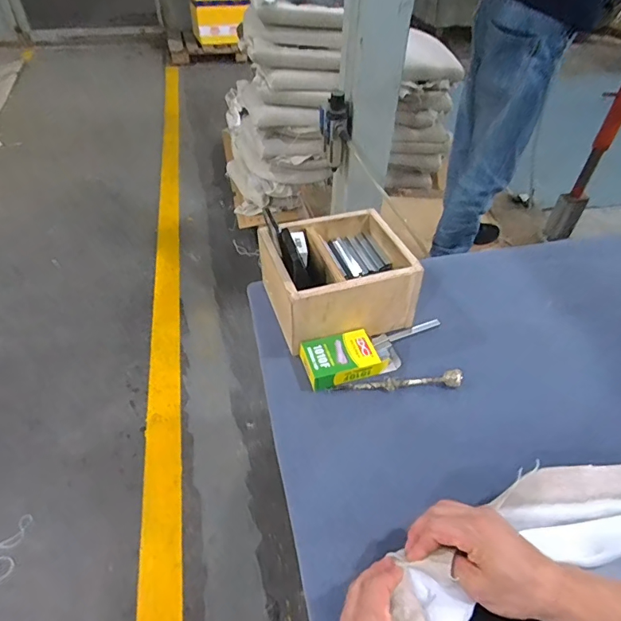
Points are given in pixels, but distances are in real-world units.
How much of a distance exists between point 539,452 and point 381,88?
950 mm

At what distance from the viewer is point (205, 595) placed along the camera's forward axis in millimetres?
1161

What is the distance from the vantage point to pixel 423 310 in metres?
0.798

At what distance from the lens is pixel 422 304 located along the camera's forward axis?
808 millimetres

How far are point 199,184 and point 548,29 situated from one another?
1960 millimetres

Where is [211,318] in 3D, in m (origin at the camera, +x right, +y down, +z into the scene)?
(-0.407, 0.034, 1.820)

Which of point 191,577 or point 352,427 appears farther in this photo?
point 191,577

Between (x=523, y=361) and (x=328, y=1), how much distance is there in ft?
5.907

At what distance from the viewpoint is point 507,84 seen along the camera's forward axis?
3.708 ft

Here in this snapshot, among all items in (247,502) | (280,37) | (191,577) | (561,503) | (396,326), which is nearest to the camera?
(561,503)

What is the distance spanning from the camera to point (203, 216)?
7.873 ft

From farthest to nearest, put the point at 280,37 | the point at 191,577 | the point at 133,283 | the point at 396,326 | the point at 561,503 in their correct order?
the point at 133,283 > the point at 280,37 > the point at 191,577 > the point at 396,326 > the point at 561,503

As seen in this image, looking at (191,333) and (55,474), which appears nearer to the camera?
(55,474)

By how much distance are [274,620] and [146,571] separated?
37.0 cm

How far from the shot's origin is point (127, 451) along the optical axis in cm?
143.4

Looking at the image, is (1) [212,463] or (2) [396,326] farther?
(1) [212,463]

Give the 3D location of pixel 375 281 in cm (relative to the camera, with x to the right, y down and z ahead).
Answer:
(9.9, -4.4, 67.7)

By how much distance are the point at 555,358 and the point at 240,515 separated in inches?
38.94

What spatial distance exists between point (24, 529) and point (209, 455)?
54.2 cm

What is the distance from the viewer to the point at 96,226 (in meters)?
2.322

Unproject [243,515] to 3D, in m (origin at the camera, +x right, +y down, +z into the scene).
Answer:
(-0.199, 0.607, 1.312)

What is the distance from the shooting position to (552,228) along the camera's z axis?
1.767 meters

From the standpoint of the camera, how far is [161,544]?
1.248 meters
